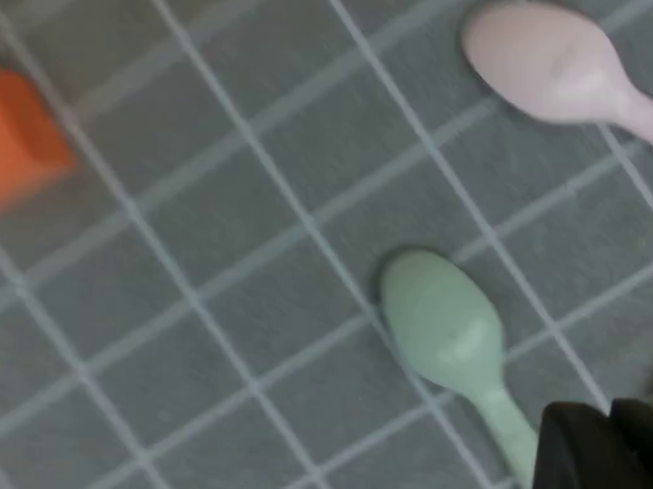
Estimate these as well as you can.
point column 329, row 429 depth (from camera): 28 centimeters
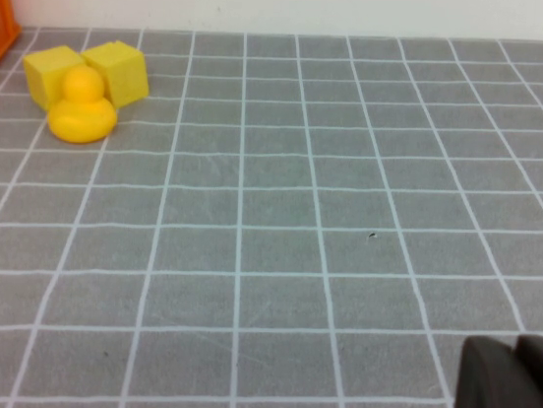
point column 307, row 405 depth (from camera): 27 centimeters
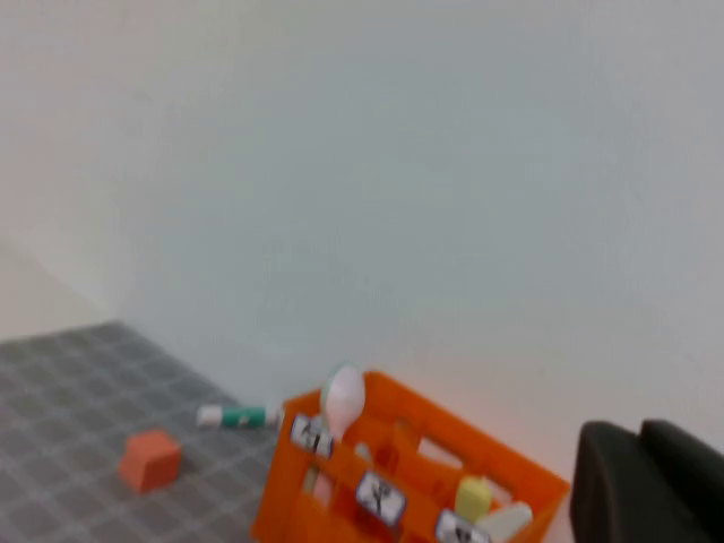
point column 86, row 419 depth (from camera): 64 centimeters
